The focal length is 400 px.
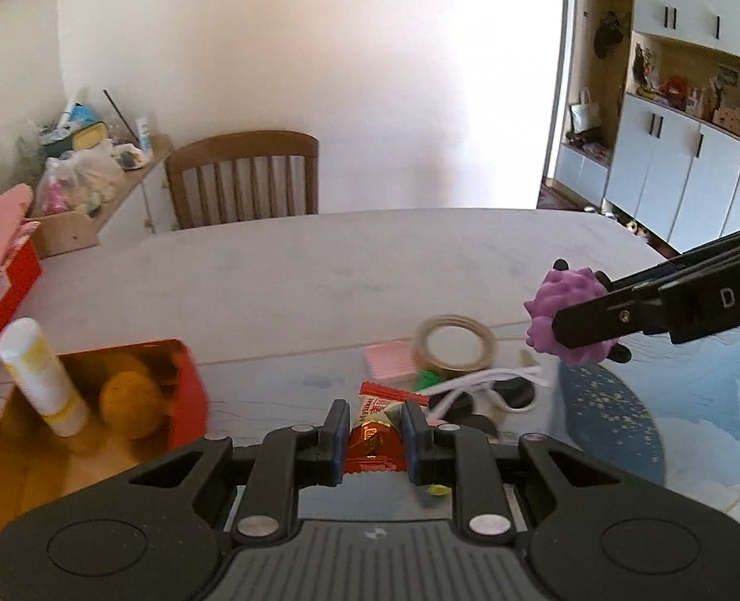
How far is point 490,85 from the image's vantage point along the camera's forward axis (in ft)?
3.688

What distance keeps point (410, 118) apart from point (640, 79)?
1959mm

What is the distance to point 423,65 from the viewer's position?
1054 mm

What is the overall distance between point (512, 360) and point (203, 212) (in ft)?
3.405

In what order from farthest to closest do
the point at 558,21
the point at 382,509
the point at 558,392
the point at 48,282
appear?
the point at 558,21 > the point at 48,282 > the point at 558,392 > the point at 382,509

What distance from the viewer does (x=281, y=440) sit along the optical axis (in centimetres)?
9.8

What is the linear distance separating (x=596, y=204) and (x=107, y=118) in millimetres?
2863

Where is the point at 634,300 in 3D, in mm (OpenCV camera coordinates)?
(96, -1, 121)

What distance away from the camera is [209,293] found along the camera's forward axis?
449 mm

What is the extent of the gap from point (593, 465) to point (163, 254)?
582mm

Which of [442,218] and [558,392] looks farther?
[442,218]

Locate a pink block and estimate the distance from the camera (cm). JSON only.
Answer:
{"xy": [389, 362], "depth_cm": 35.4}

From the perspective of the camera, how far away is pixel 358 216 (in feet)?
2.008

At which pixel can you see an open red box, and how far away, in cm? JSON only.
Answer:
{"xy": [188, 385], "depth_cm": 26.9}

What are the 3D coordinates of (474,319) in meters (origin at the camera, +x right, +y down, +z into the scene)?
(0.101, 0.018, 0.375)

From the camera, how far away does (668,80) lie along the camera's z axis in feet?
5.624

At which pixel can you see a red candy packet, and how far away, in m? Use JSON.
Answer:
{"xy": [376, 438], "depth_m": 0.128}

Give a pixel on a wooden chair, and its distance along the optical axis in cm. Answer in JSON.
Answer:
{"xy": [244, 174], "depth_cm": 109.3}

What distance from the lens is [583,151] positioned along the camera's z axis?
247.1 centimetres

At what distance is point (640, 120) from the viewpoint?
72.28 inches

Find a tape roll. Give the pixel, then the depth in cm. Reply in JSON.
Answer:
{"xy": [455, 340], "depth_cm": 35.7}

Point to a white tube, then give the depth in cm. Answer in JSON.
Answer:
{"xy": [43, 380], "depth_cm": 22.9}

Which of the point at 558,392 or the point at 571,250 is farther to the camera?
the point at 571,250
